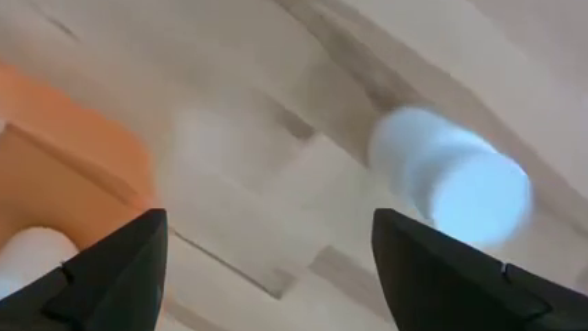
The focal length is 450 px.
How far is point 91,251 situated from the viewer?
7.8 centimetres

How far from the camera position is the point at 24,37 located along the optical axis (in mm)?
192

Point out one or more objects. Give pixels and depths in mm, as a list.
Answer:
- translucent orange plastic basket (62,146): 209 mm
- pale wooden tabletop (255,35): 208 mm

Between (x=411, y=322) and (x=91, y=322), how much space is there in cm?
6.2

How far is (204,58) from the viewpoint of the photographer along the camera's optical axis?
207mm

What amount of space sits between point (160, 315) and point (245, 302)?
0.160 feet

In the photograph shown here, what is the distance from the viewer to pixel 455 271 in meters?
0.077

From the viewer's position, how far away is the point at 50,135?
20.6cm

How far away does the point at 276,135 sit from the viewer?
224 millimetres

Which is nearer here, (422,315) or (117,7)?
(422,315)

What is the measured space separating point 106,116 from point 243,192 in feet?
0.255

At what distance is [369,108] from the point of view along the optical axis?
22.7 cm

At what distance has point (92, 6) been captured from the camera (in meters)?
0.192

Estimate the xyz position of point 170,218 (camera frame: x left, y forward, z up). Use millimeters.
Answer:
(65, 229, -28)

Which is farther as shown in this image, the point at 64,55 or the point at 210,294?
the point at 210,294

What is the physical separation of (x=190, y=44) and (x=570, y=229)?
22.7cm

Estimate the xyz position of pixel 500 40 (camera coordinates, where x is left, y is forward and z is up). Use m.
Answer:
(-0.098, 0.226, 0.060)
